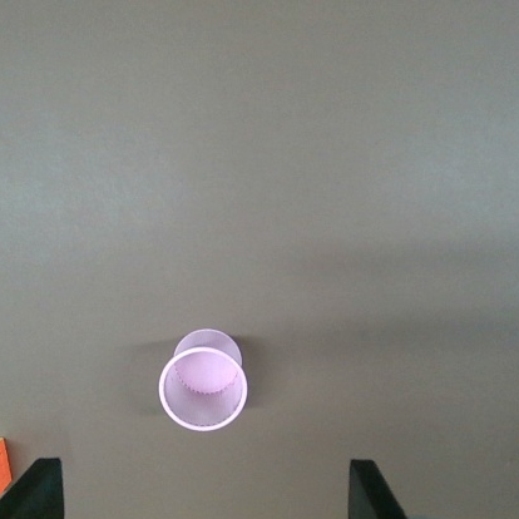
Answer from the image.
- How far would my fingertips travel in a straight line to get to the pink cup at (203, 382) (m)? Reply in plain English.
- Straight-line range from the fingertips to the pink cup at (203, 382): 0.423 m.
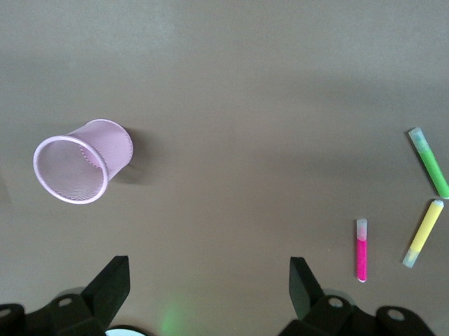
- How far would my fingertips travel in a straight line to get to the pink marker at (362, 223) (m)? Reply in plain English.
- Straight-line range from the fingertips to the pink marker at (362, 223): 0.366 m.
